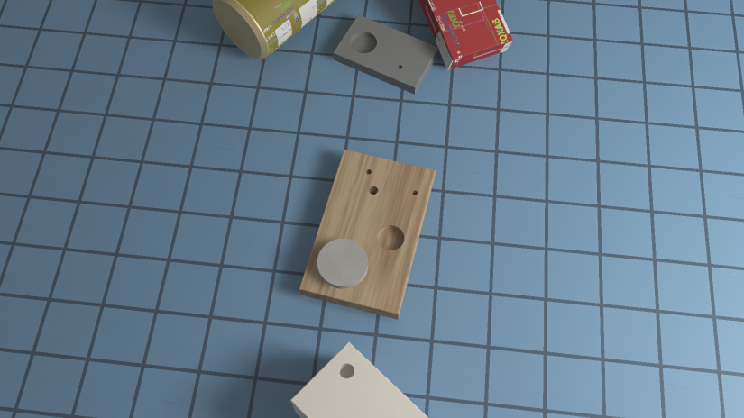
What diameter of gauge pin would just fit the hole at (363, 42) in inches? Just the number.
0.9
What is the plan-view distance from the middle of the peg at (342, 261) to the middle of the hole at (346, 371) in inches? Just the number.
3.4
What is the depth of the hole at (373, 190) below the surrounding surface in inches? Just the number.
0.4
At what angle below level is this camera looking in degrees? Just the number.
65
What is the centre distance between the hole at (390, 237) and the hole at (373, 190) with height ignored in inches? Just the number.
1.7
